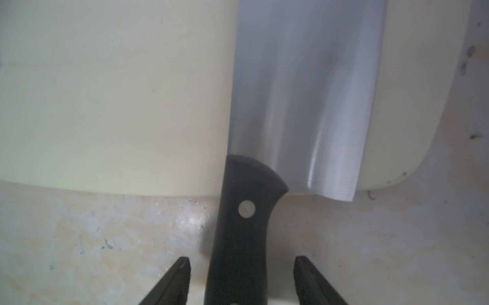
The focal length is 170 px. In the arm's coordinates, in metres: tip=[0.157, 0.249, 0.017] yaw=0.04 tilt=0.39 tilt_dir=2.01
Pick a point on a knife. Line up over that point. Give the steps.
Knife: pixel (298, 92)
Spot straight below the gripper: (243, 254)
Offset right in the picture ≈ 0.027 m
Offset up in the picture ≈ 0.081 m
Picture right, in the arm's axes = (cos(yaw), sin(yaw)) = (cos(0.04), sin(0.04)) = (0.999, 0.040)
Picture up, in the arm's axes = (-sin(yaw), cos(yaw)) = (-0.040, 0.999)
Move = offset right · picture right + offset up · picture up = 0.027 · (0.999, 0.040) + 0.081 · (-0.040, 0.999) = (0.024, 0.082) m
Goal = tip + move = (0.157, 0.249) + (0.024, 0.082) = (0.181, 0.331) m
Distance to move = √(0.024² + 0.082²) = 0.085 m
Already lined up (within 0.02 m)? 0.085 ≥ 0.02, so no
